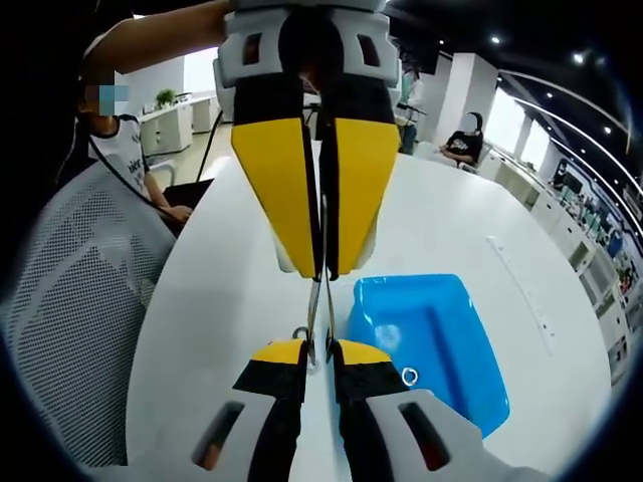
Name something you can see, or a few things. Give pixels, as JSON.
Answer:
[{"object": "tweezers", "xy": [316, 289]}]

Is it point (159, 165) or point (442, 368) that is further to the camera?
point (159, 165)

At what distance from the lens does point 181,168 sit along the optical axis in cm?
198.9

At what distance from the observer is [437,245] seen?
314 mm

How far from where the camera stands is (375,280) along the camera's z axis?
0.583ft

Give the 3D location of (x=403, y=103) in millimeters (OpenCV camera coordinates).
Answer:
(654, -1156, 1367)

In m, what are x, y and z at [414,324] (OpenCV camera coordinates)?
(0.098, 0.085, 0.202)

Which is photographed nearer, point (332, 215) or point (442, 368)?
point (332, 215)

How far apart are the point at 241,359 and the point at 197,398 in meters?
0.058

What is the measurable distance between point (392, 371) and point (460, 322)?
15.5cm

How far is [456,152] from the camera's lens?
172.2cm

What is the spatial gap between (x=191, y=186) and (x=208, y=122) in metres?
3.358

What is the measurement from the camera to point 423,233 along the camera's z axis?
1.092 ft

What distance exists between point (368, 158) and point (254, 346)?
0.179 m

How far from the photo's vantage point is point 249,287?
0.216m

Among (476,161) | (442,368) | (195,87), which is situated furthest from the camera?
(195,87)

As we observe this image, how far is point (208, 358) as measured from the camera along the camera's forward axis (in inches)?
5.94

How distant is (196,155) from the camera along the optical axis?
2295 mm
